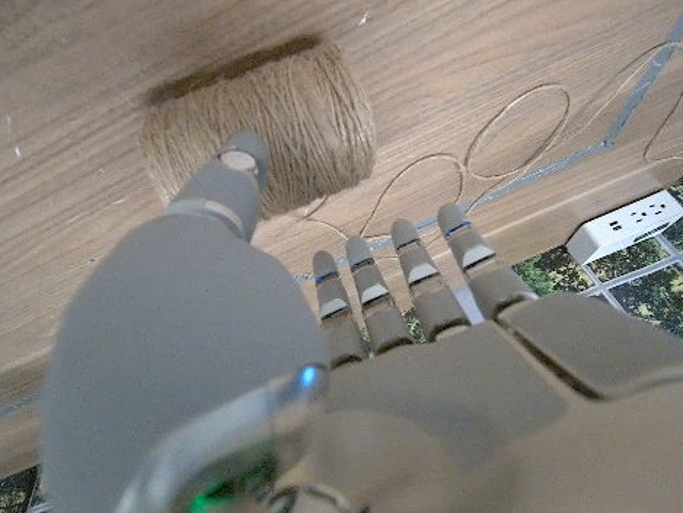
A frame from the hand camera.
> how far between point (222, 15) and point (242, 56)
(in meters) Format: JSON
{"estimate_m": 0.019}
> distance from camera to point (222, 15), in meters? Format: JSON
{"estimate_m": 0.156}
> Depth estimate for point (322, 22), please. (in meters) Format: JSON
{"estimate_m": 0.172}
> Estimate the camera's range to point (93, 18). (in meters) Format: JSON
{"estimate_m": 0.142}
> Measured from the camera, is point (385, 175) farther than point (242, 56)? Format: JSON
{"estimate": true}
